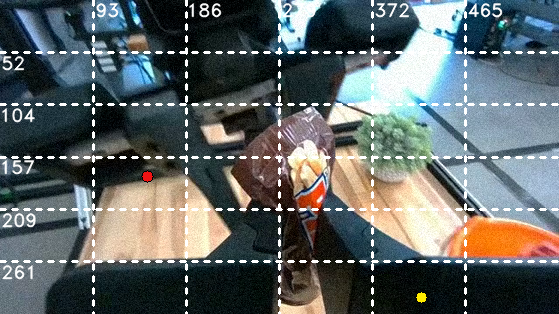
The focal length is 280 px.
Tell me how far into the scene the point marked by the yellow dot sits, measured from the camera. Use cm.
4 cm.
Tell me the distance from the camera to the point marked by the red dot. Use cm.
67 cm.
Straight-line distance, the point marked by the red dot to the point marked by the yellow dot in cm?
71 cm.
